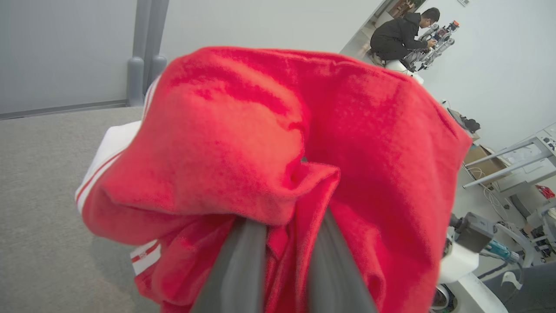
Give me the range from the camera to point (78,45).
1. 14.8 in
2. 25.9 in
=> 1. 14.8 in
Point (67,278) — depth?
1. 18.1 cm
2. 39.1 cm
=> 1. 18.1 cm
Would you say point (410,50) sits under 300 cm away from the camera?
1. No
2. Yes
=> 2. Yes
